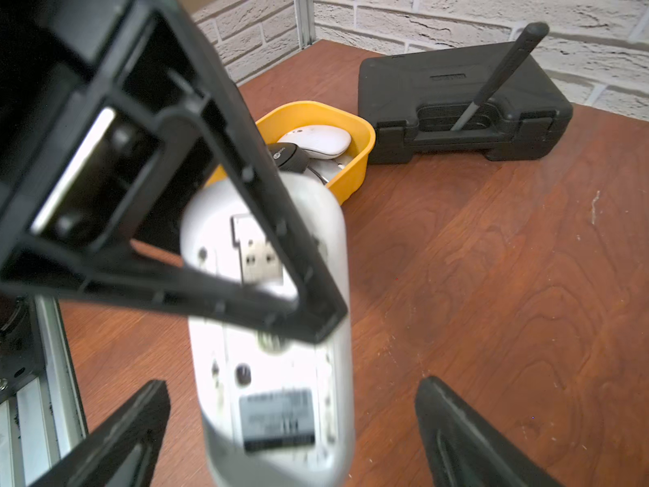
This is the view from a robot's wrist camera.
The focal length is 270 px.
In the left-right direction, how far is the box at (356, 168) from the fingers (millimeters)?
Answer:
Lining my fingers up with the box at (356, 168) takes a sideways move of 70 millimeters to the right.
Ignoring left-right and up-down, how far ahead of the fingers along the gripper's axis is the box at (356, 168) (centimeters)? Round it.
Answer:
The box at (356, 168) lies ahead of the gripper tips, along the gripper axis, by 26 centimeters.
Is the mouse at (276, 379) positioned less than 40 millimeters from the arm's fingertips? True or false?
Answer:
true
